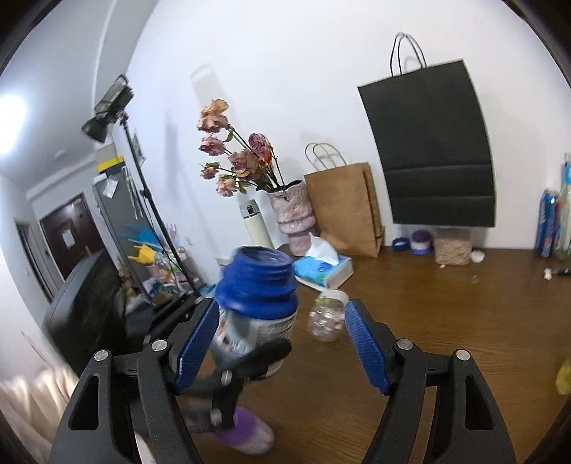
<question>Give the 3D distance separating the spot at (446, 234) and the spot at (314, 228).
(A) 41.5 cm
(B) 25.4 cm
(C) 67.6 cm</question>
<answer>(A)</answer>
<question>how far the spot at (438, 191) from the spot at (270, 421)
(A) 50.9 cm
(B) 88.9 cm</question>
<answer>(A)</answer>
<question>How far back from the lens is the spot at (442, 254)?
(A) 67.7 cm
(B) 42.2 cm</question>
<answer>(B)</answer>
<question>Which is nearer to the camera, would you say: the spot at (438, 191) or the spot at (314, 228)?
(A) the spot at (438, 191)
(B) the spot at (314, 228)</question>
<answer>(A)</answer>
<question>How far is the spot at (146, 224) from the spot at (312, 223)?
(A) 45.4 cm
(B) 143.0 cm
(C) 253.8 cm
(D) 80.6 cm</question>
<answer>(C)</answer>
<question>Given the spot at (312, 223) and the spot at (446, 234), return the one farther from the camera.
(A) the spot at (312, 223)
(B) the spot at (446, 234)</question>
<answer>(A)</answer>
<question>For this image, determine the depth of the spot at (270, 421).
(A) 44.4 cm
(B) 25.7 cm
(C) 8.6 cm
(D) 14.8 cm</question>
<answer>(B)</answer>
